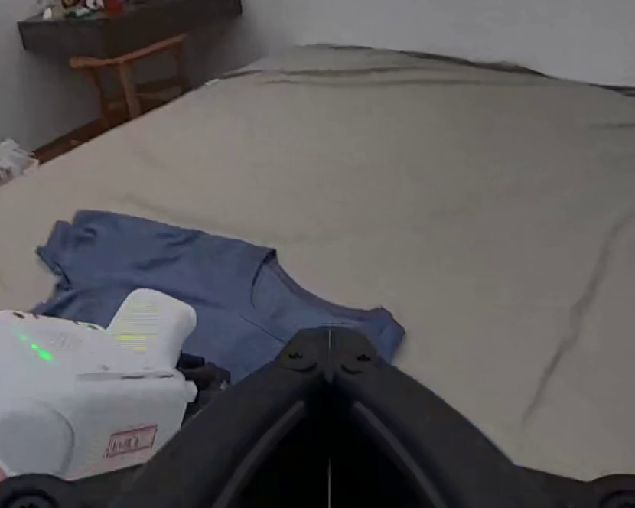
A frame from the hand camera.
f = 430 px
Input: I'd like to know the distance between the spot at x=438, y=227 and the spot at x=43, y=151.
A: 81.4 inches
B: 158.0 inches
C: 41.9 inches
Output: A
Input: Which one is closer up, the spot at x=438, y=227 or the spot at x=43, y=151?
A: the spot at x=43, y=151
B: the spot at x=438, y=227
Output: B
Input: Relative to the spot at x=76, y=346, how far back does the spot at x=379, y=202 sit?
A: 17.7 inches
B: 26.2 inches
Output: A
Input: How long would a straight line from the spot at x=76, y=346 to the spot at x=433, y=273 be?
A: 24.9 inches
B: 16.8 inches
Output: B
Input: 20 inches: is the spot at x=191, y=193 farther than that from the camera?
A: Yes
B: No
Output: A
